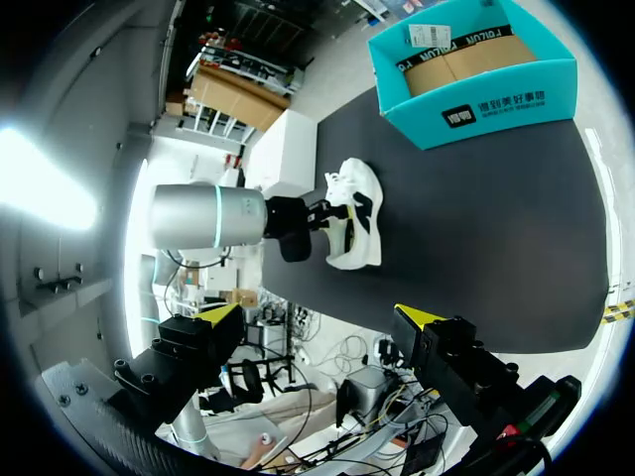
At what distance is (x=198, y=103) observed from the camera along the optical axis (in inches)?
124.53

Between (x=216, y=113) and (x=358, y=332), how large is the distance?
16.709 ft

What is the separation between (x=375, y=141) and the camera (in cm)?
52.2

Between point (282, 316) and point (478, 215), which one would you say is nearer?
point (478, 215)

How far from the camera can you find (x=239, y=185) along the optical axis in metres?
1.79

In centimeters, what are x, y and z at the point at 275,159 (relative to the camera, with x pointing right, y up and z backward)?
(-15.3, 26.1, -69.1)

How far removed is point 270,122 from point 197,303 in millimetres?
4088

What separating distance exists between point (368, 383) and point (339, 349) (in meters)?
0.63

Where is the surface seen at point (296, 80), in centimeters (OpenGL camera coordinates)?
(-38.9, 257.5, -283.9)

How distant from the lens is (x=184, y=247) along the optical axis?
26.5cm

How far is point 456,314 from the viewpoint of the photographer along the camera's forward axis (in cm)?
30.7

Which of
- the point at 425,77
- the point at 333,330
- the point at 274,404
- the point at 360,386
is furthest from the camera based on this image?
the point at 333,330

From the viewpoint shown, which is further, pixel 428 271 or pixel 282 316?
pixel 282 316

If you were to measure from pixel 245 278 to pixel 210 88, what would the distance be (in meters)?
3.38

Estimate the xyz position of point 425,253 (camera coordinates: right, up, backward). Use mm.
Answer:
(212, -39, -383)

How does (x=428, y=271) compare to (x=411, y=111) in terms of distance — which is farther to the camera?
(x=428, y=271)

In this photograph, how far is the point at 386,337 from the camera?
1.07 metres

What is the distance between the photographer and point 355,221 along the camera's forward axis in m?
0.45

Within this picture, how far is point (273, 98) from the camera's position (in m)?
2.97

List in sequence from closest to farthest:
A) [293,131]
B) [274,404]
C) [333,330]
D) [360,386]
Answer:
1. [293,131]
2. [360,386]
3. [274,404]
4. [333,330]

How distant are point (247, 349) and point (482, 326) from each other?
2.51 m

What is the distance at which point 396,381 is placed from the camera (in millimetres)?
928

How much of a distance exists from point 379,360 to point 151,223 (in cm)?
126.0
